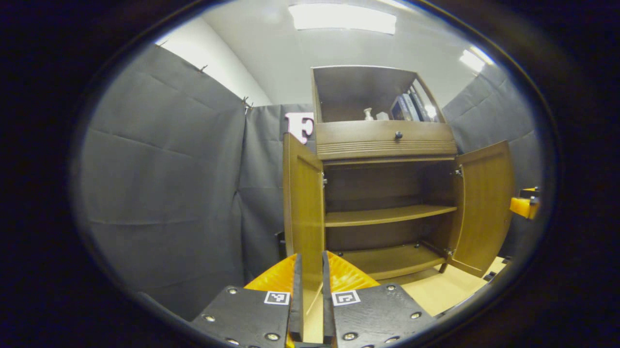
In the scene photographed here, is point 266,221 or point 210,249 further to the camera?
point 266,221

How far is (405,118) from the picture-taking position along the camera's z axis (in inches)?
27.46

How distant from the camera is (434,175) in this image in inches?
25.31

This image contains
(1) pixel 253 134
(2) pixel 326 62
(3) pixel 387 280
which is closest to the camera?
(3) pixel 387 280

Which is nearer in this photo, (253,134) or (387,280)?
(387,280)

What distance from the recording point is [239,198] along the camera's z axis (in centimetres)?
105.9

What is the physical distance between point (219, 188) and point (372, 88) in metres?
1.272

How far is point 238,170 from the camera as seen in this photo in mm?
1117

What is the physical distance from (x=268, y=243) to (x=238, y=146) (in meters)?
0.915

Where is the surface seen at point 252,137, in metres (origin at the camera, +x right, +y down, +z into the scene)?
(-0.504, -0.394, 1.274)

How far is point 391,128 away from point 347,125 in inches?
7.04

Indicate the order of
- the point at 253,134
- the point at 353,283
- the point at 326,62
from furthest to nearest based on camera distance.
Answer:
the point at 326,62 → the point at 253,134 → the point at 353,283

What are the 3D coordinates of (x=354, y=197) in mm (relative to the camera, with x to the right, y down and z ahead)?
(264, 140, 860)

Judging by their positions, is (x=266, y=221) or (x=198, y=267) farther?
(x=266, y=221)

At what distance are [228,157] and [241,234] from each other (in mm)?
666

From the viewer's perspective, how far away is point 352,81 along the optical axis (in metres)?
0.805

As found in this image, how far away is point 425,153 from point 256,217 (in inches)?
44.70

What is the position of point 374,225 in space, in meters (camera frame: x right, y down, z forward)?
(0.389, 0.334, 0.821)

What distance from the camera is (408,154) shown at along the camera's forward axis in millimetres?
488

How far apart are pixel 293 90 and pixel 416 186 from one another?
303.4cm

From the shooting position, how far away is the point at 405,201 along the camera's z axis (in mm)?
808

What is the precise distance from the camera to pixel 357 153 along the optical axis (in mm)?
524

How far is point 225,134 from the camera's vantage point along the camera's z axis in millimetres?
1050
